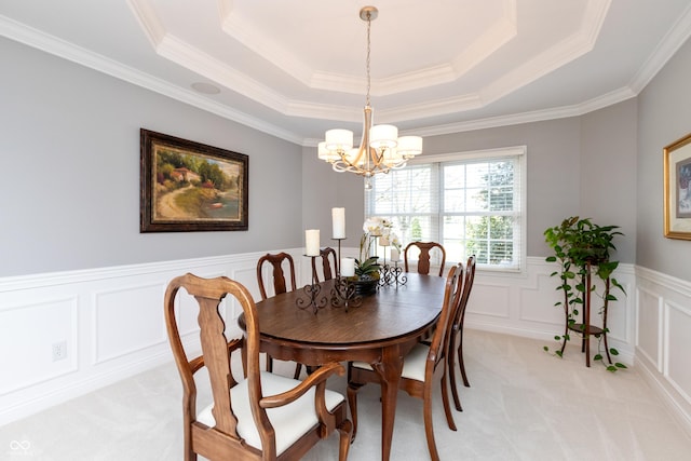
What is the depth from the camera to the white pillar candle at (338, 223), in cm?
206.8
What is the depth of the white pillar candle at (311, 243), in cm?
198.9
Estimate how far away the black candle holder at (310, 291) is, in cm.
213.3
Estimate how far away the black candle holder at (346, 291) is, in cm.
220.3
